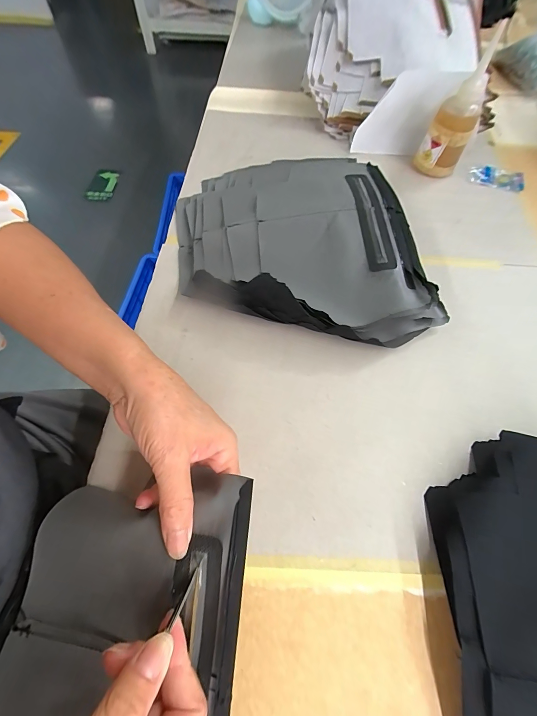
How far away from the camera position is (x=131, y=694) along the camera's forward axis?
0.472 feet

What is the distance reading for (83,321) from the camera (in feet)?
0.750

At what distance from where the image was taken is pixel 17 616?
0.219 metres

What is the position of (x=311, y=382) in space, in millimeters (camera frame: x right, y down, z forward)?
(45, 26, 321)

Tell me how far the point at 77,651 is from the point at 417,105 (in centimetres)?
74.7

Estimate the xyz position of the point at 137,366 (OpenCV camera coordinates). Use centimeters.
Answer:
(-9.1, 0.6, 21.1)

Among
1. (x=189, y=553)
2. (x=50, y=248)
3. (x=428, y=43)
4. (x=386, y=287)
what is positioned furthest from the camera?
(x=428, y=43)

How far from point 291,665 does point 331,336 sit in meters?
0.273

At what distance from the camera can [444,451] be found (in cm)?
29.0

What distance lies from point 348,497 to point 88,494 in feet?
0.717

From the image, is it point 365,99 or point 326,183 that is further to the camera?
point 365,99

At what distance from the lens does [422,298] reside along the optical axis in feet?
1.023

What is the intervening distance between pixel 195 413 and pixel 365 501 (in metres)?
0.168

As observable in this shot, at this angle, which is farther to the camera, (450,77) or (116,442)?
(450,77)

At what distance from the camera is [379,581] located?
0.237m

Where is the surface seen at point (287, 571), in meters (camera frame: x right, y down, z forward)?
(0.014, 0.166, 0.237)

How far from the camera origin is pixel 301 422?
0.300m

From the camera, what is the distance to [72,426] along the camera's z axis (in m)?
0.410

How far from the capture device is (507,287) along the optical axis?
0.392 meters

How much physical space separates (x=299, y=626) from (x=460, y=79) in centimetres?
68.8

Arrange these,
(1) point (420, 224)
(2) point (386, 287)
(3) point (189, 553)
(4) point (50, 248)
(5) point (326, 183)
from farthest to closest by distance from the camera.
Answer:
(1) point (420, 224)
(5) point (326, 183)
(2) point (386, 287)
(4) point (50, 248)
(3) point (189, 553)

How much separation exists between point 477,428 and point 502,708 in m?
0.195

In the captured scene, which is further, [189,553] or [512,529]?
[512,529]
